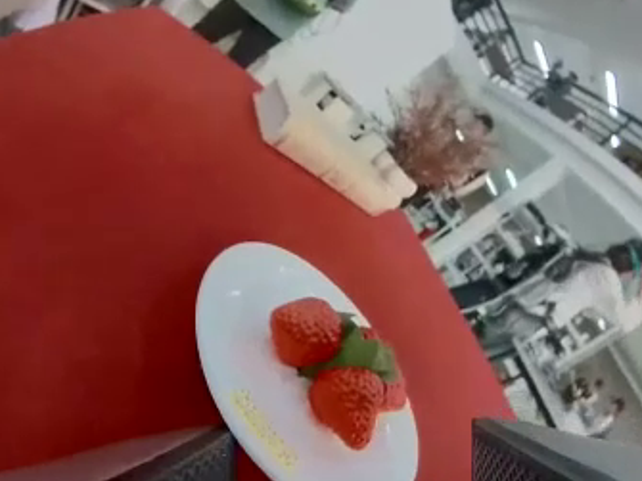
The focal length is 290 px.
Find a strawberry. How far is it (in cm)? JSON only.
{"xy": [345, 395], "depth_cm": 12.2}
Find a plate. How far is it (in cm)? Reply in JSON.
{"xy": [257, 393], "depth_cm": 11.3}
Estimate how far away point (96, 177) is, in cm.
10.9
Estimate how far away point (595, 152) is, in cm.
266.4
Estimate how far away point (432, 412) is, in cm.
22.7
